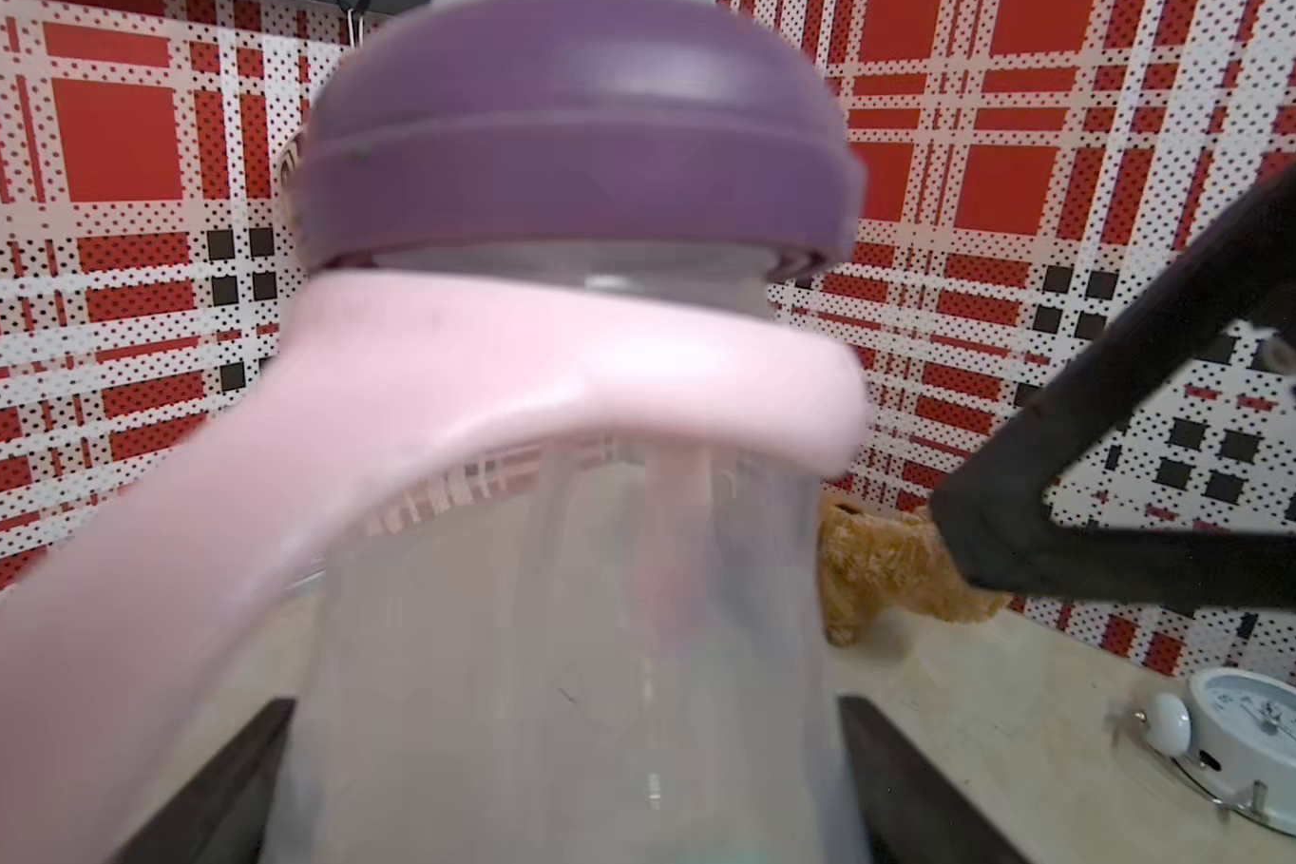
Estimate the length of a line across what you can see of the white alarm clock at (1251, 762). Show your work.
Actual size ≈ 9.0 cm
Edge pixels: (1228, 809), (1290, 685)
Size in pixels = √((1290 − 1228)² + (809 − 685)²) = 139 px
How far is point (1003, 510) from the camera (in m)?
0.094
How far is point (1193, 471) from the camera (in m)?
0.511
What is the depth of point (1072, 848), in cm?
36.4
